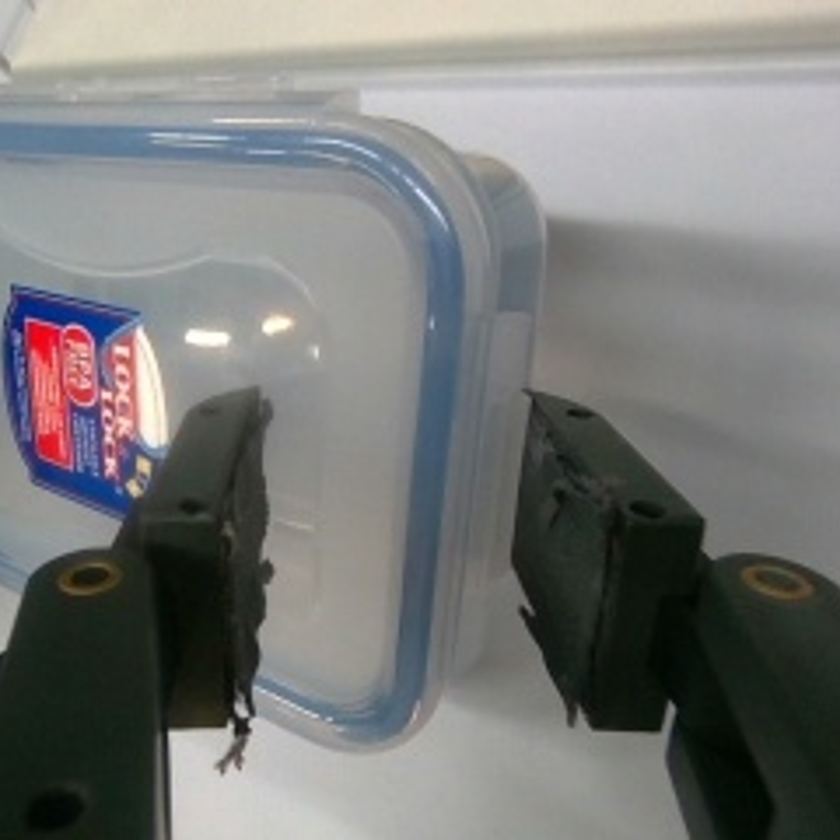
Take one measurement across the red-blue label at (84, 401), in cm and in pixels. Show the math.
Actual span ≈ 3.1 cm
Endpoints: (84, 302), (84, 502)
Apparent span = 502 − 302 = 200 px
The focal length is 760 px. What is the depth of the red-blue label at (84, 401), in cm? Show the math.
Distance from the camera = focal length × actual span / apparent span = 760 × 3.1 / 200 = 11.8 cm
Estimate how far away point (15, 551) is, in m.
0.139
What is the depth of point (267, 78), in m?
0.233
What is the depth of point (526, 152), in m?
0.182
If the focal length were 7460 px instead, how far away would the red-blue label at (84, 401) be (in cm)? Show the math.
Distance from the camera = focal length × actual span / apparent span = 7460 × 3.1 / 200 = 115.6 cm
